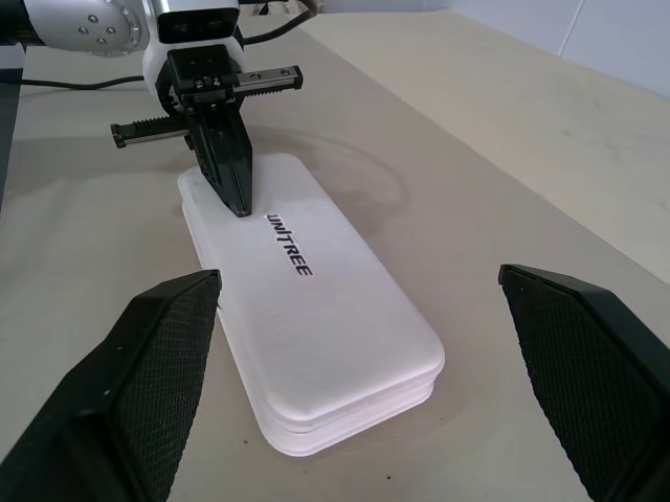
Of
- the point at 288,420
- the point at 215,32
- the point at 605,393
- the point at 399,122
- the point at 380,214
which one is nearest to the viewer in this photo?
the point at 605,393

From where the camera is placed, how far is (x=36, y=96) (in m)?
0.408

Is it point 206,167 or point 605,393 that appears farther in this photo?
point 206,167

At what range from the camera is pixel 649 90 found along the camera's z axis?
1.955ft

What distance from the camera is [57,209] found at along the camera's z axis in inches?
11.10

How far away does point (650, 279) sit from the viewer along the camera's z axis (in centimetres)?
28.0

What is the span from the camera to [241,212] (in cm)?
24.1

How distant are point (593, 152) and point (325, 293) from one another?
0.380 metres

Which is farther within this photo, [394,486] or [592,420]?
[394,486]

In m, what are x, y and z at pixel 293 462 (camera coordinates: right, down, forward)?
(-0.015, 0.090, 0.173)

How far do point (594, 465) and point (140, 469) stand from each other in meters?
0.072

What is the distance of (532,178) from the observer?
14.72 inches

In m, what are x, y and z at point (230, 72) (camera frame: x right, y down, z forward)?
(-0.061, -0.111, 0.254)

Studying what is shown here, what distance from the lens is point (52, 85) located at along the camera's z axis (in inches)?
16.74

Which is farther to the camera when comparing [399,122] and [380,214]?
[399,122]

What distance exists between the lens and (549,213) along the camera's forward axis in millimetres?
330

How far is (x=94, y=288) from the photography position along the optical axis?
23.3cm

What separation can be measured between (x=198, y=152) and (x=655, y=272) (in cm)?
32.2

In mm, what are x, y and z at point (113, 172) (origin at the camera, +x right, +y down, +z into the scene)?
(-169, -62, 321)

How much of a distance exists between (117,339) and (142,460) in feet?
0.062

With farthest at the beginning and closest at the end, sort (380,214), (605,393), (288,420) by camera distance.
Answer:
(380,214)
(288,420)
(605,393)

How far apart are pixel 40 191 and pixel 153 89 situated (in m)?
0.118

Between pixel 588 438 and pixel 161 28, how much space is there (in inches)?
10.30
